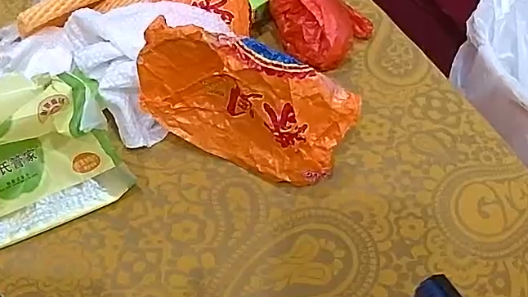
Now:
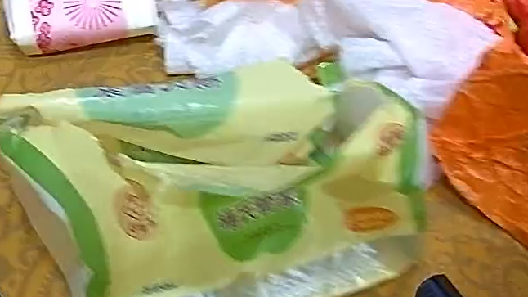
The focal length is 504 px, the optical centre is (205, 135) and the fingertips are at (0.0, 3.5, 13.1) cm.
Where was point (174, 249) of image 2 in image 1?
out of view
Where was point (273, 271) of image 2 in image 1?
[30, 203]
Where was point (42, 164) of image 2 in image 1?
out of view
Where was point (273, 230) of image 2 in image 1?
[24, 178]
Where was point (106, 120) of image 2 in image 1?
out of view
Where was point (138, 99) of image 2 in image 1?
out of view
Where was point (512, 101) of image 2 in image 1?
[174, 61]
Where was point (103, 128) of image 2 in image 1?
out of view
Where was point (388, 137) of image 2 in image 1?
[48, 103]
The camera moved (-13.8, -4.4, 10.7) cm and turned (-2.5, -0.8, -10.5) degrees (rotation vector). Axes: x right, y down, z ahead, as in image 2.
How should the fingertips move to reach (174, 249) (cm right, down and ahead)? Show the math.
Match in image 1: out of view, so can't triangulate
Depth by eye ≈ 17.5 cm
Right of the camera = (x - centre x) * depth / focal length = (174 - 205) * 17.5 / 504 = -1.1 cm
Down from the camera = (y - centre y) * depth / focal length = (249 - 135) * 17.5 / 504 = 4.0 cm
From the fingertips = (right, down, depth) - fingertips = (-1.1, 4.0, 17.5) - (0.0, 3.5, 13.1) = (-1.1, 0.5, 4.4) cm
Is that point where the fingertips would close? no
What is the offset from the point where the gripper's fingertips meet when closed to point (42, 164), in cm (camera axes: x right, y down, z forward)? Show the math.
Match in image 1: out of view, so can't triangulate
Depth by eye ≈ 15.5 cm
Right of the camera ≈ -5.2 cm
Down from the camera ≈ 0.9 cm
From the fingertips = (right, down, depth) - fingertips = (-5.2, 0.9, 15.5) - (0.0, 3.5, 13.1) = (-5.2, -2.6, 2.4) cm
Is that point where the fingertips would close? no
